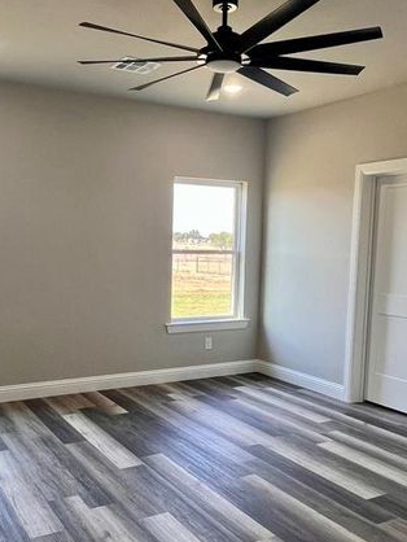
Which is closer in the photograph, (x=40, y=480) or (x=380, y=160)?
(x=40, y=480)

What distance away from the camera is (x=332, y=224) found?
5326mm

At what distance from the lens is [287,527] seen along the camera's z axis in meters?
2.80

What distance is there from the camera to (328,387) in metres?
5.32

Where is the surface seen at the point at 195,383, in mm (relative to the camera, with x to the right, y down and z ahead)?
(-89, 1174, 5650)

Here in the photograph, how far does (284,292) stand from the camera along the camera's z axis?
589cm

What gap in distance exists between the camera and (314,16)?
3303 mm

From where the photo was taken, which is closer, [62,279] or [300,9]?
[300,9]

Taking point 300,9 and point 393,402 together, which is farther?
point 393,402

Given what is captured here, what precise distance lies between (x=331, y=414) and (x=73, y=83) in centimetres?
360

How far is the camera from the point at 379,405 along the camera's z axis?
502 centimetres

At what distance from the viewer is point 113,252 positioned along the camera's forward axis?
525 cm

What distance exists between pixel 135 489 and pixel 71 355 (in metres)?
2.17

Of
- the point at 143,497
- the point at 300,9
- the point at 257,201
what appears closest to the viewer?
the point at 300,9

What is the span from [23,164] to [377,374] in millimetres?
3689

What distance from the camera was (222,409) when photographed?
479 cm

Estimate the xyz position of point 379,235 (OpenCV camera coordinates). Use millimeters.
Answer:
(1566, -312, 5030)

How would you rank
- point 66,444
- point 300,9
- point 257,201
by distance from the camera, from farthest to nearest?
point 257,201 > point 66,444 > point 300,9

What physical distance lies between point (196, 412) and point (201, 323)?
1351 millimetres

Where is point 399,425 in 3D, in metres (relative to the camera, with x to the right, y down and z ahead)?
(1.61, 1.27, 4.51)

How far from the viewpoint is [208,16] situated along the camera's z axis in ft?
10.7

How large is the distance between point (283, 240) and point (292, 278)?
43cm

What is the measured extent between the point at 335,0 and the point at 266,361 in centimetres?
392
